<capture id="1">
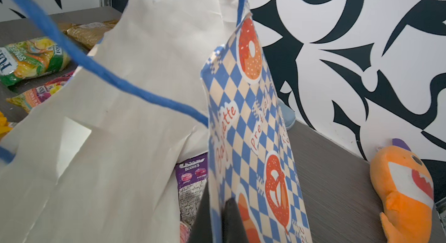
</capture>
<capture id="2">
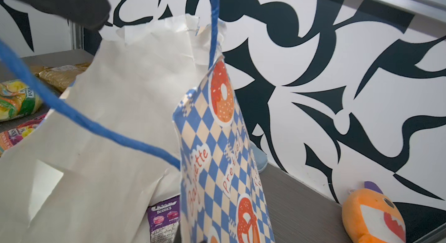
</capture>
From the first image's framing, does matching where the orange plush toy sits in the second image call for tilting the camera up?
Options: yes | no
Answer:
yes
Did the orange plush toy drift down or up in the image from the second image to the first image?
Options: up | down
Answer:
up
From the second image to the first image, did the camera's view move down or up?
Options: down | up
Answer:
down
